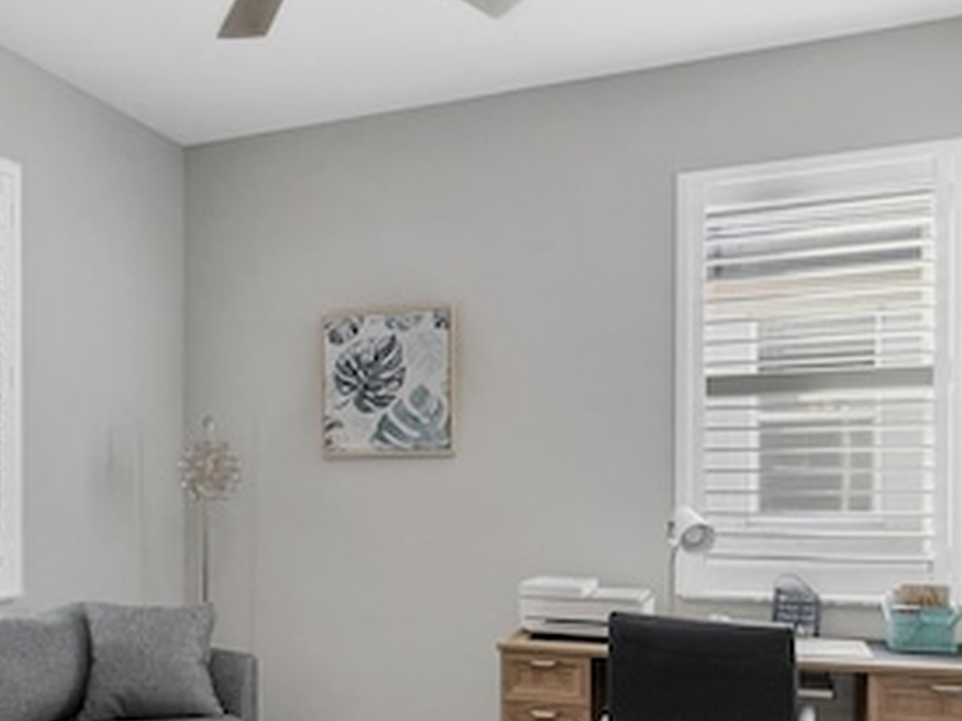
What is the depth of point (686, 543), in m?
3.493
